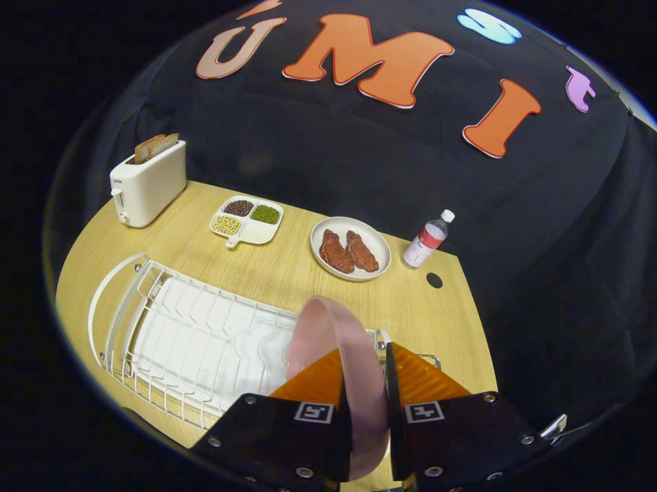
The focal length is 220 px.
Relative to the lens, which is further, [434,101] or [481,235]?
[481,235]

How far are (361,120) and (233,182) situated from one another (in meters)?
0.411

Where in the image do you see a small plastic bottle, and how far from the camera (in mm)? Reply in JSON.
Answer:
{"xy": [428, 239], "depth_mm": 464}

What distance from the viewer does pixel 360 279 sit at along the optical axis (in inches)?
17.29

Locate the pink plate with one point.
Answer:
[335,342]

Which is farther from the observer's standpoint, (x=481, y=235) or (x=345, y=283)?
(x=481, y=235)

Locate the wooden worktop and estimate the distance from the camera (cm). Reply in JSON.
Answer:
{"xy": [280, 273], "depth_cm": 42.0}

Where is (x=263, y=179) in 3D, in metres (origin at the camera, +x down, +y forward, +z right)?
(-0.213, 0.592, -0.188)

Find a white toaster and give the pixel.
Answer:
[147, 183]

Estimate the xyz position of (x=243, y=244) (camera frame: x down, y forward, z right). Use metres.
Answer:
(-0.004, 0.447, -0.180)

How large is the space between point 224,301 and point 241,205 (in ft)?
0.935

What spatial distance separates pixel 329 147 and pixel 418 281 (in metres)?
0.433

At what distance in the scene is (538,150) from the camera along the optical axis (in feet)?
1.158

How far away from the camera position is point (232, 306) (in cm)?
33.1

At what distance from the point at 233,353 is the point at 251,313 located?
81 mm

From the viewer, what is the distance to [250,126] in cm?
48.1

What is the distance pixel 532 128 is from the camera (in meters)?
0.317

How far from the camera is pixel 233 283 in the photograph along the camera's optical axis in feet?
1.228

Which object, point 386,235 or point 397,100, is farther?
point 386,235

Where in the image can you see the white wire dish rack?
[150,328]

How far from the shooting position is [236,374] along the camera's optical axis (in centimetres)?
25.2

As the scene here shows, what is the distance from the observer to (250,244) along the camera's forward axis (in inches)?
17.82
